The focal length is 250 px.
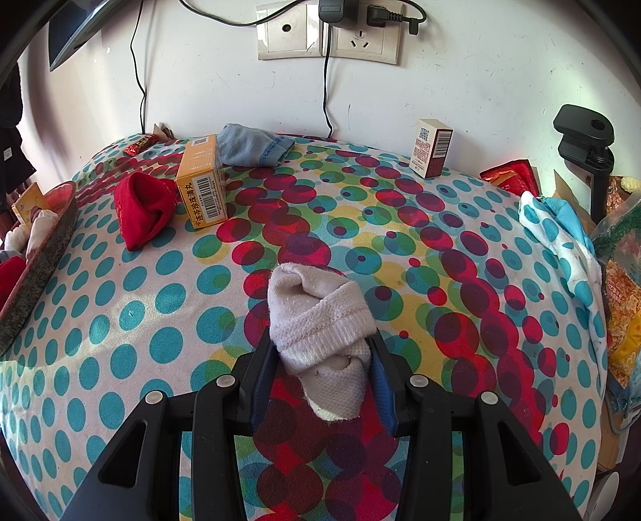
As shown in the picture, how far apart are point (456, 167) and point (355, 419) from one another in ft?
1.007

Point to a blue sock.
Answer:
[252,150]

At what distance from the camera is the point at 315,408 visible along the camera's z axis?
92mm

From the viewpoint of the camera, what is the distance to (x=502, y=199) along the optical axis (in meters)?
0.228

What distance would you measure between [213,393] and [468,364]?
5.11 inches

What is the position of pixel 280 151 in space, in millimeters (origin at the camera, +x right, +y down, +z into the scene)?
(-44, -131, 244)

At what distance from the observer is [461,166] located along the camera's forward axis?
25.9cm

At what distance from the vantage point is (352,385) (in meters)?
0.090

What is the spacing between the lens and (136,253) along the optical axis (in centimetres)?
16.8

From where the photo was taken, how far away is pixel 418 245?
0.174m

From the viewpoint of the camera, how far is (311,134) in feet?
0.972

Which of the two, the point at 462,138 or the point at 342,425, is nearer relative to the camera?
the point at 342,425

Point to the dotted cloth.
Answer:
(140, 321)

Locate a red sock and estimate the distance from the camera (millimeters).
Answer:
(140, 209), 142 millimeters

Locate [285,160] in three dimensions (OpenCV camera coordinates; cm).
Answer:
(-3.9, -12.4, 25.4)

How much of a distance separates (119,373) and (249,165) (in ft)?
0.753

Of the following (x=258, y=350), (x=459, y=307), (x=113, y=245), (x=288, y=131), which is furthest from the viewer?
(x=288, y=131)

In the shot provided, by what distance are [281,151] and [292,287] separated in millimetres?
196

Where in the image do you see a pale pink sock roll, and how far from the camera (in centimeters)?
(321, 321), 9.7 centimeters

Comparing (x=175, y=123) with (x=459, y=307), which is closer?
(x=459, y=307)

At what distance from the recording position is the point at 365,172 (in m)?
0.240

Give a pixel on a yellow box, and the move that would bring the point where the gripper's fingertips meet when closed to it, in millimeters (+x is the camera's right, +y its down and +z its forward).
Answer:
(202, 188), offset (-87, -97, 30)

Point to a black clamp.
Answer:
(585, 140)
